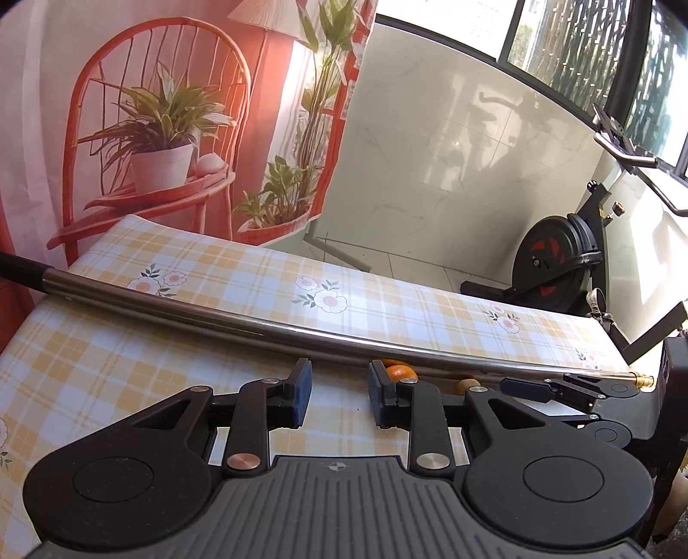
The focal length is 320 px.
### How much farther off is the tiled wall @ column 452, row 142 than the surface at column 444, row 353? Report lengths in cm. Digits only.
86.1

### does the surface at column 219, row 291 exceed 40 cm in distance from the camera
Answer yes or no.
No

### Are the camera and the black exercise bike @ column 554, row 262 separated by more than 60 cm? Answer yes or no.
Yes

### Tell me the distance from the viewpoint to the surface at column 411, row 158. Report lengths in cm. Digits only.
120.3

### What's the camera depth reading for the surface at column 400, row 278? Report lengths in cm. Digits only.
135.8

